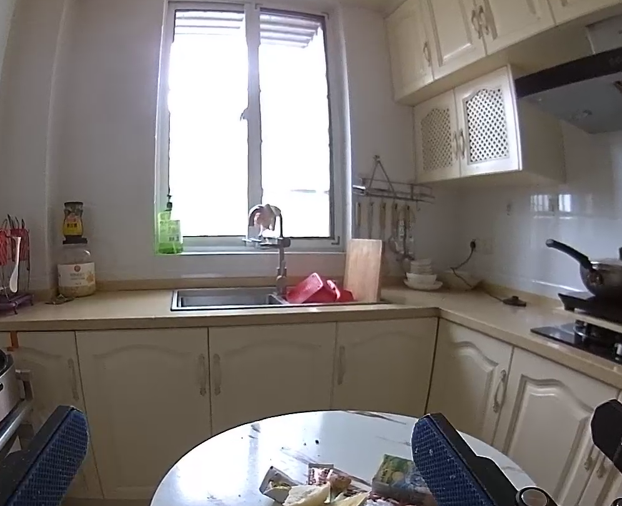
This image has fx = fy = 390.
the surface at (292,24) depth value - 6 ft.
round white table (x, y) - (197,496)
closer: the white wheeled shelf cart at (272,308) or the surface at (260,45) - Not in frame.
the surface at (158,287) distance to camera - 5 ft.
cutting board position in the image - (363,268)
